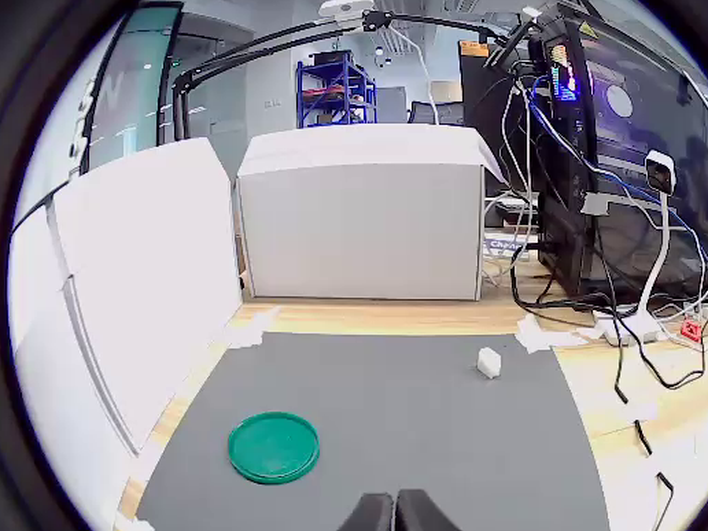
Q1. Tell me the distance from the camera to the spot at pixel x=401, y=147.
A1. 484 millimetres

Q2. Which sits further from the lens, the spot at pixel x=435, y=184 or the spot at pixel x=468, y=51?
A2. the spot at pixel x=468, y=51

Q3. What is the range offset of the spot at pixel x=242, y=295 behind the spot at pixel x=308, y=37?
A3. 157 millimetres

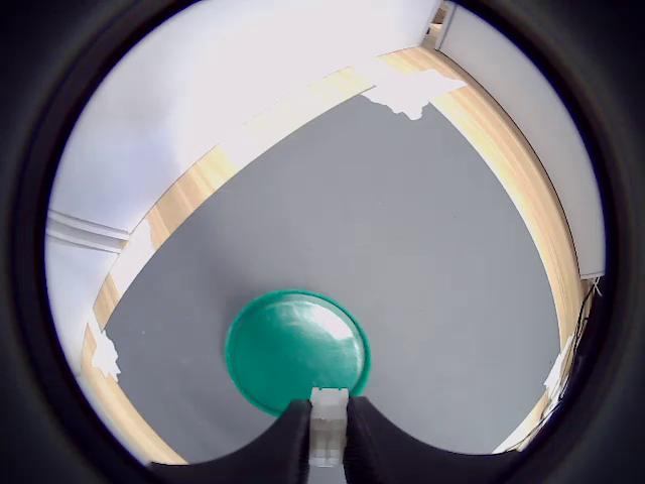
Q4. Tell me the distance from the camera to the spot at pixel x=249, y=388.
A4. 152 millimetres

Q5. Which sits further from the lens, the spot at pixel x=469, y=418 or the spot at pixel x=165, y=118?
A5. the spot at pixel x=469, y=418

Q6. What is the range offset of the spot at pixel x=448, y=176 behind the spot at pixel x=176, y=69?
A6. 95 millimetres

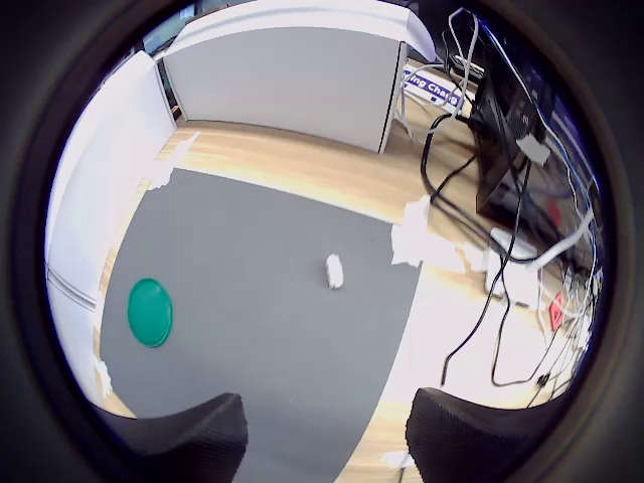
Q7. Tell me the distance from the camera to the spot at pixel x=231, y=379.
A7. 246 millimetres

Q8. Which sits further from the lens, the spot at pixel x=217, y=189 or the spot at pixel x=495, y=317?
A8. the spot at pixel x=217, y=189

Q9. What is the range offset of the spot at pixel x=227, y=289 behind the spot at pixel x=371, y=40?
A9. 105 millimetres

